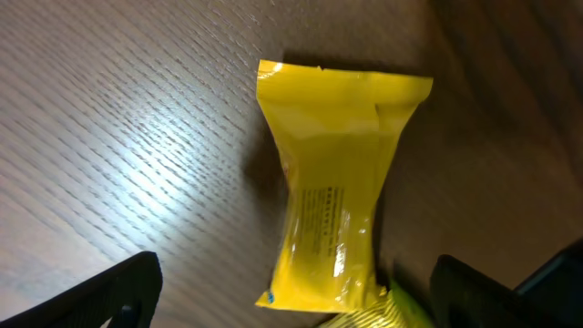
Are the gripper and the yellow packet near 337,112 aligned to within 2 cm? True or false?
False.
Depth estimate for the yellow packet near 337,112, please. (Unit: cm) Use a full sentence.
The camera sees the yellow packet near 337,112 at a depth of 11 cm.
